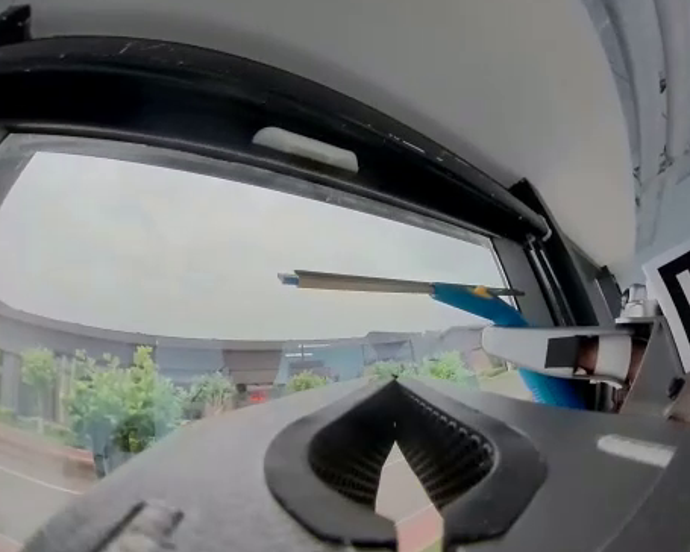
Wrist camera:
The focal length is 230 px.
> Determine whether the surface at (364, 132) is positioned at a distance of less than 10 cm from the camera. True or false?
False
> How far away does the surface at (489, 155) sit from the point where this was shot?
About 32.1 cm from the camera.
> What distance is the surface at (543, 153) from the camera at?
About 30.0 cm.
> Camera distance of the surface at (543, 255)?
About 30.7 cm from the camera.
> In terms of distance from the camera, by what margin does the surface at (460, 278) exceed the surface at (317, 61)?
by 11.4 cm
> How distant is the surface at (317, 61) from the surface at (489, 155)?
Somewhere around 31.5 cm.
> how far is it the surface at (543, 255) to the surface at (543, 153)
My estimate is 20.5 cm.
